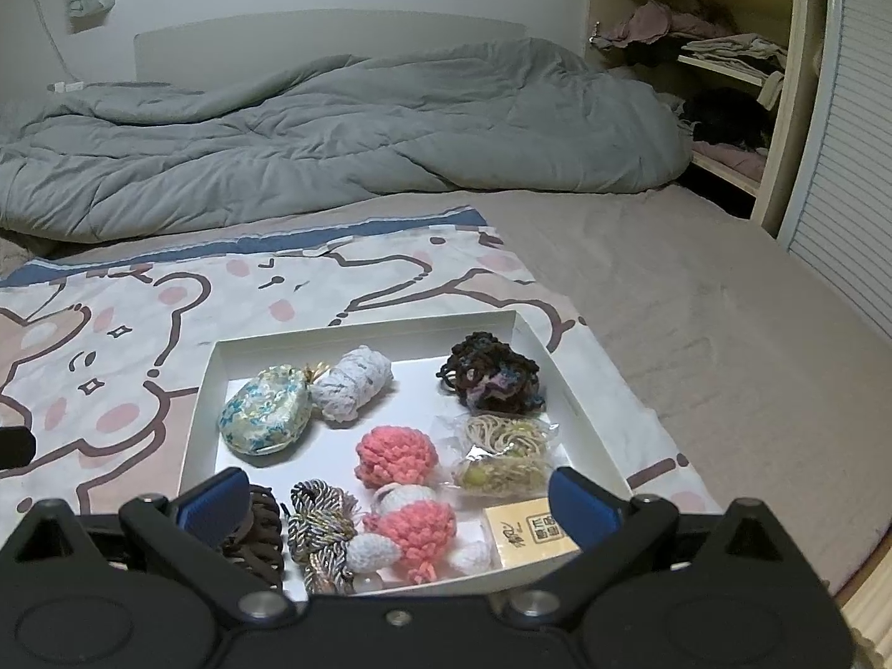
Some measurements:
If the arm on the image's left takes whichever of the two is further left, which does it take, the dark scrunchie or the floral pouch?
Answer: the floral pouch
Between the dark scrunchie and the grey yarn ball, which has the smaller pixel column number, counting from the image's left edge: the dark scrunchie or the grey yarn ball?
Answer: the grey yarn ball
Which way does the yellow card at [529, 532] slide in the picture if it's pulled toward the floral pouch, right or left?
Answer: left
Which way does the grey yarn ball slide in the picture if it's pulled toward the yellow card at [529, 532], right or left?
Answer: right
